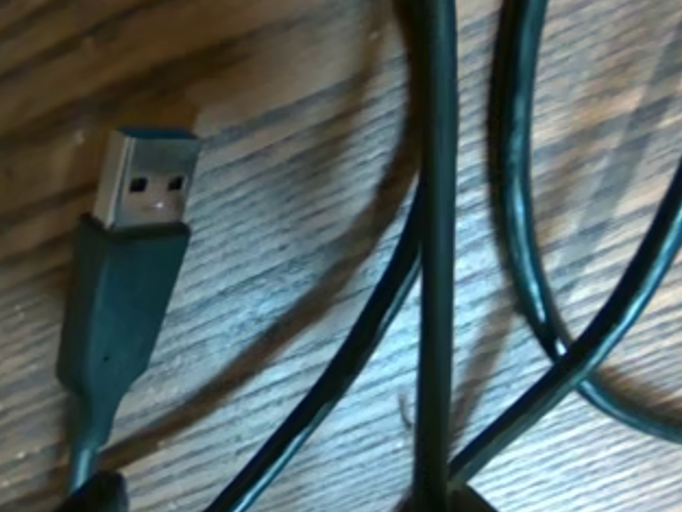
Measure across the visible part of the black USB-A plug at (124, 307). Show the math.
Actual span ≈ 1.3 cm
Endpoints: (68, 289), (162, 319)
Span in pixels = √((162 − 68)² + (319 − 289)²) = 99 px
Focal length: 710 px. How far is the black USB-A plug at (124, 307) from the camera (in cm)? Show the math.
Depth = focal length × actual span / span in pixels = 710 × 1.3 / 99 = 9.3 cm
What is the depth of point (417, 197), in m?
0.10
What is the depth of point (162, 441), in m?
0.12
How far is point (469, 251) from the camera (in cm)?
11.0
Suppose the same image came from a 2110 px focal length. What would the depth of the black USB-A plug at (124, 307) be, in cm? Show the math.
Depth = focal length × actual span / span in pixels = 2110 × 1.3 / 99 = 27.7 cm
